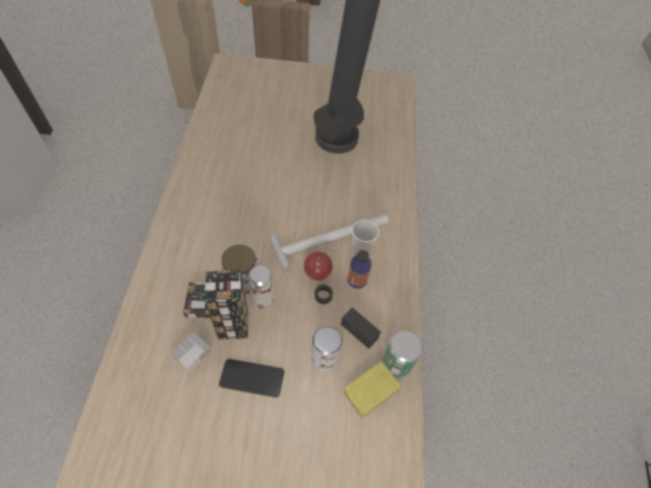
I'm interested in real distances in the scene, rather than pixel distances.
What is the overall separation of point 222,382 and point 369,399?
0.335 metres

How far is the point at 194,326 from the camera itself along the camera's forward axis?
1146 mm

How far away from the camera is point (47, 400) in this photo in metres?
1.843

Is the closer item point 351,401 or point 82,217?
point 351,401

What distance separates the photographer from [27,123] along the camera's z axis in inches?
87.92

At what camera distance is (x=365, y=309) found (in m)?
1.197

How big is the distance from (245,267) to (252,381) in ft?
0.861

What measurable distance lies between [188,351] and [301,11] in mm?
2051

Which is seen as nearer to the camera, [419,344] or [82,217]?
[419,344]

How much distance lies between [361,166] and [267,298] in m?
0.565

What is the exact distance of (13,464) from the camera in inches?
67.43

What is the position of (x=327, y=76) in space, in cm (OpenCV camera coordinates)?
(0.6, -60.9, 170.9)

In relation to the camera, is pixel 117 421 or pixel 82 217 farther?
pixel 82 217

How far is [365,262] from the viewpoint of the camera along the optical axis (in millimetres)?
1148

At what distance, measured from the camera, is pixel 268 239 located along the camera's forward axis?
1300 millimetres

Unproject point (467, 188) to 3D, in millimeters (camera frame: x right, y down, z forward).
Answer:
(779, -304, 2577)

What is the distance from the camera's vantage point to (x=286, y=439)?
3.327 ft
